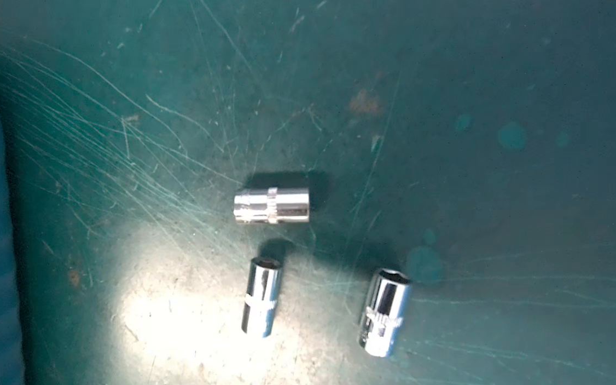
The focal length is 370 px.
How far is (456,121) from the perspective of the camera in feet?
0.436

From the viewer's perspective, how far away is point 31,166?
137 mm

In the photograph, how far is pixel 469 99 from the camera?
0.132 meters

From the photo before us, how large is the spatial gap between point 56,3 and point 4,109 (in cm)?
4.6

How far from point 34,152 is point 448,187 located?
0.522 ft

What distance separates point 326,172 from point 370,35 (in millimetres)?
42

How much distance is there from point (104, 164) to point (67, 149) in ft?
0.058

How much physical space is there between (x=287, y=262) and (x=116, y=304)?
76mm

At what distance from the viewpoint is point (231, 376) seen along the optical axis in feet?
0.471

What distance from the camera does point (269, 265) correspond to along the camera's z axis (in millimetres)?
132

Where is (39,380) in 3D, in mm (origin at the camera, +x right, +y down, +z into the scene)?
(-127, 83, 147)

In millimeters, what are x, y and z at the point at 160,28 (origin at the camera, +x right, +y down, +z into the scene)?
(-54, -56, 131)

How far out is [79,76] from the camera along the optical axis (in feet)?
0.436

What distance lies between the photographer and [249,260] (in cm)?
13.9

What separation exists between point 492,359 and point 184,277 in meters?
0.114

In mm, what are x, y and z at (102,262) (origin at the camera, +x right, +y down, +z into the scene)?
(-87, 27, 140)

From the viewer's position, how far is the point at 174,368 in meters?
0.144

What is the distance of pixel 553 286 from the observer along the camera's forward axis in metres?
0.137
